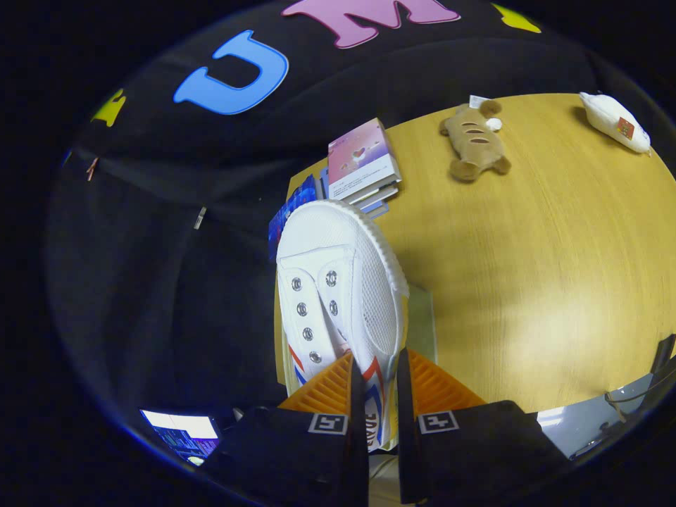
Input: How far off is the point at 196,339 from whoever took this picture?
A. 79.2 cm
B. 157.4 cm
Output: A
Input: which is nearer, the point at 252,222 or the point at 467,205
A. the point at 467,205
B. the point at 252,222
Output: A
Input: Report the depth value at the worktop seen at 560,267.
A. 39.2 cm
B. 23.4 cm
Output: B
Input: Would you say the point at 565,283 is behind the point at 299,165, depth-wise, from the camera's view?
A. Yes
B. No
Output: B
